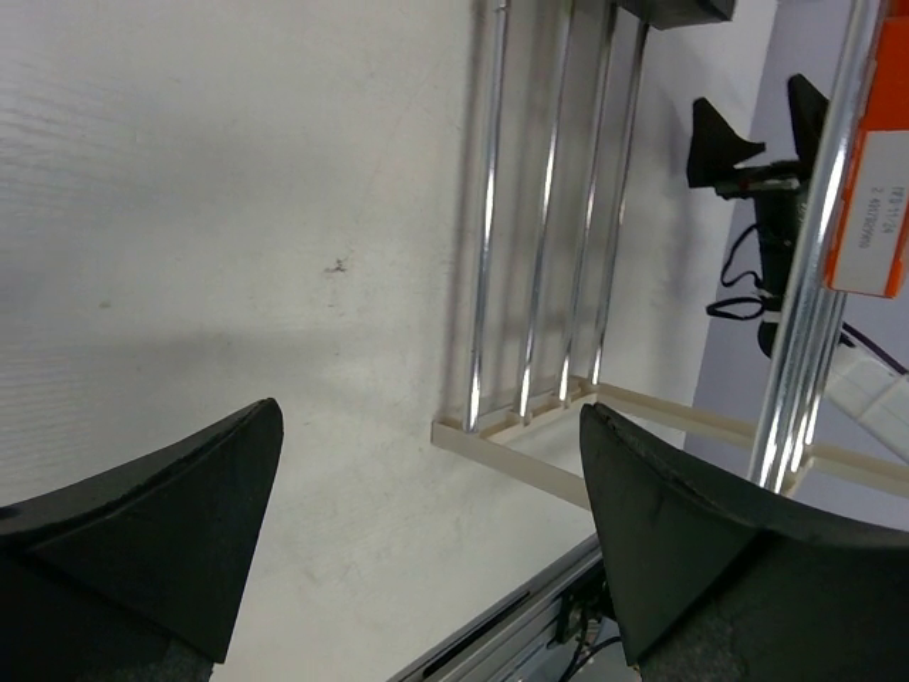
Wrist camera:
(1) what sideways move puts the gripper in line with the orange box at pixel <874, 185>? Answer in a sentence.
Solution: The lateral shift required before the jaws line up with the orange box at pixel <874, 185> is 6.5 inches right.
(2) How far back from the lens is the orange box at pixel <874, 185>? Answer in a sentence.
Solution: The distance between the lens and the orange box at pixel <874, 185> is 8.3 inches.
